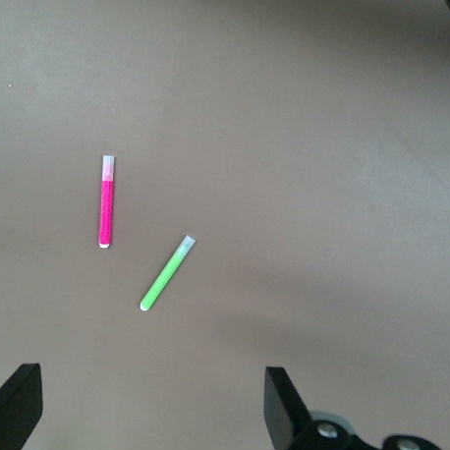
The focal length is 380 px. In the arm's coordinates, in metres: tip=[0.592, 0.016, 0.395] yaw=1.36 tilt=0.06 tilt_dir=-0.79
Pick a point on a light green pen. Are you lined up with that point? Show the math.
Light green pen: at (183, 250)
Going straight down, the gripper lands at: (181, 231)
Error right in the picture ≈ 0.002 m
Error up in the picture ≈ -0.025 m
Picture right, in the arm's axes = (cos(yaw), sin(yaw)) = (cos(1.36), sin(1.36)) = (0.209, 0.978)
Picture up, in the arm's axes = (-sin(yaw), cos(yaw)) = (-0.978, 0.209)
Move = error right × picture right + error up × picture up = 0.002 × (0.209, 0.978) + (-0.025) × (-0.978, 0.209) = (0.025, -0.003) m
New position = tip + move = (0.592, 0.016) + (0.025, -0.003) = (0.617, 0.013) m
Length of the move = √(0.025² + (-0.003)²) = 0.025 m
Lined up (within 0.02 m)? 0.025 ≥ 0.02, so no
